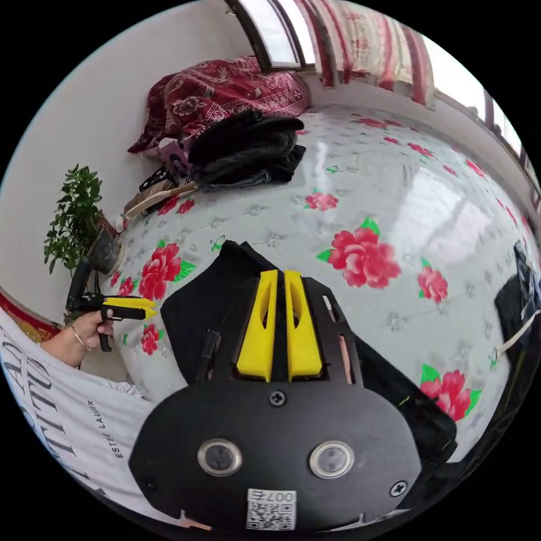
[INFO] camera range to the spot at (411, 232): 32.3 cm
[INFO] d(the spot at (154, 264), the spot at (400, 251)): 79.6 cm
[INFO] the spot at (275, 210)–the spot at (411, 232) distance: 40.4 cm
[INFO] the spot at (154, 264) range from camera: 50.8 cm
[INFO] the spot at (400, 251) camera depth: 31.4 cm
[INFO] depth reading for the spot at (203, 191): 62.4 cm
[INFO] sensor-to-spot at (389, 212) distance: 36.3 cm
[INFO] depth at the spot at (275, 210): 46.1 cm
